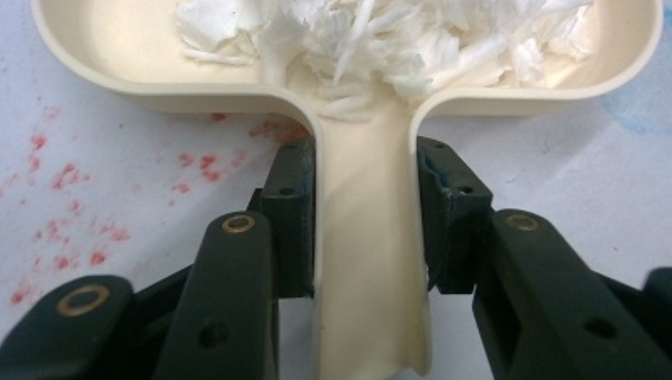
Q: Can you estimate how far the surface at (81, 172) is from the cream dustpan at (105, 47) in centimetres? Return JSON.
A: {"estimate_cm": 4.0}
Q: How distant is the surface at (447, 335) from the surface at (17, 61) in centimetres? Return JSON.
A: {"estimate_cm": 16.1}
Q: Quick one: depth of the cream dustpan at (105, 47) in centimetres? Return JSON.
A: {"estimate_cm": 9.8}
Q: Compute the depth of the surface at (404, 241) in camera coordinates. I need it in centimetres. Return JSON.
A: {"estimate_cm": 9.0}
